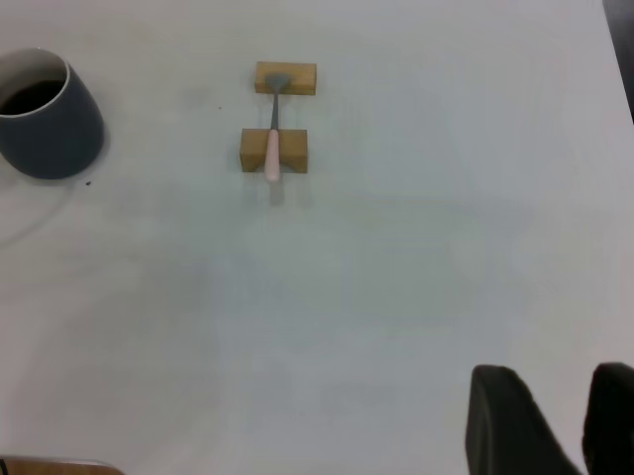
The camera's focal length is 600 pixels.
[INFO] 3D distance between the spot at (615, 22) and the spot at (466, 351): 67.6 cm
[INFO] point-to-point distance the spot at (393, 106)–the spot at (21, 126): 34.5 cm
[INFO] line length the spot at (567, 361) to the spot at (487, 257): 10.5 cm
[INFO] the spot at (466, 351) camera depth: 48.6 cm
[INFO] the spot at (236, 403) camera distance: 46.3 cm
